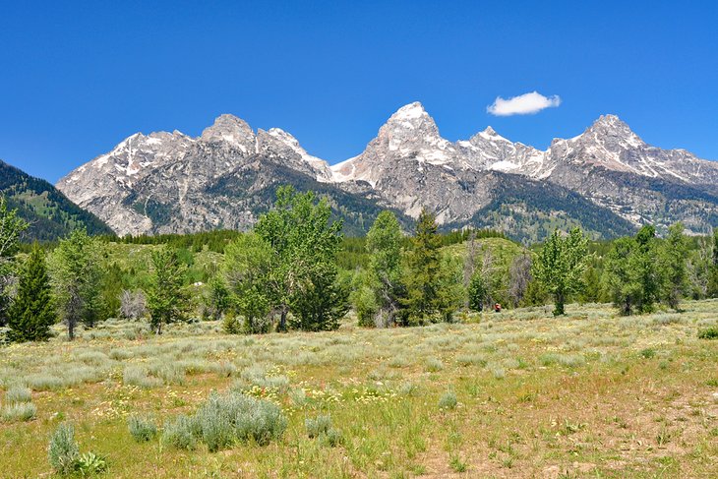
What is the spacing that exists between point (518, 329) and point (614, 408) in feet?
78.3

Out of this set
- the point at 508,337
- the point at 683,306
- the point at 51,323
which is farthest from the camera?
the point at 683,306

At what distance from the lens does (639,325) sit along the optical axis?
29656mm

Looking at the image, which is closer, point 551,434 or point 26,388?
point 551,434

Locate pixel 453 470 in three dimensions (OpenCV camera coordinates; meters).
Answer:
(1.81, 4.41, 8.05)

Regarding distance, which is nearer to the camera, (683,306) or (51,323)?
(51,323)

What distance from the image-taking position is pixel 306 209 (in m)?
45.5

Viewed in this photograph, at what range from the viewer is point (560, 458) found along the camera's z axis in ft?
27.4

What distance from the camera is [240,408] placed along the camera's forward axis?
412 inches

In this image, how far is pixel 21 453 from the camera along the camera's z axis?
970 centimetres

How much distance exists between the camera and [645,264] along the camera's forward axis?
144ft

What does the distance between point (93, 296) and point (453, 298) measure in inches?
1734

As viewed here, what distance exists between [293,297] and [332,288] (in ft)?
15.1

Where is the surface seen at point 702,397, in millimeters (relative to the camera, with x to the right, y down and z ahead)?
(9709, 4472, 11922)

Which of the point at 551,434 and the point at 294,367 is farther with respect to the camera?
the point at 294,367

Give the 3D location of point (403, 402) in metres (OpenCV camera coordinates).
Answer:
(1.36, 4.97, 12.85)

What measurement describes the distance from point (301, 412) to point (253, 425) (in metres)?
2.85

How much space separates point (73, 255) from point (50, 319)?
7445mm

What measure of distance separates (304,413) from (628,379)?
35.7 ft

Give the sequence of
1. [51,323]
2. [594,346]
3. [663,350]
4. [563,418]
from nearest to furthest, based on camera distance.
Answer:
1. [563,418]
2. [663,350]
3. [594,346]
4. [51,323]

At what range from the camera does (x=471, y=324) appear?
143 feet

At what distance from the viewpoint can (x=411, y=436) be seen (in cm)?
977

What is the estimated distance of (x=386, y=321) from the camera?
4984 centimetres
